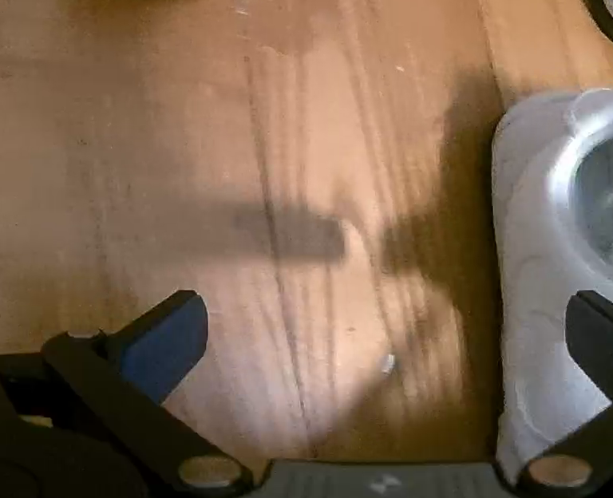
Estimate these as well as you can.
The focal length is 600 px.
I want to know how far point (172, 486) is from the camera.
Answer: 0.065 m.
Not the pixel distance, the real one: how far is point (450, 452) from point (172, 486)?
Answer: 0.217 m.
how far point (430, 260) from point (415, 122)
Answer: 0.064 m.
Of the two, point (335, 426) and point (69, 69), which is closest to the camera?
Answer: Point (69, 69).
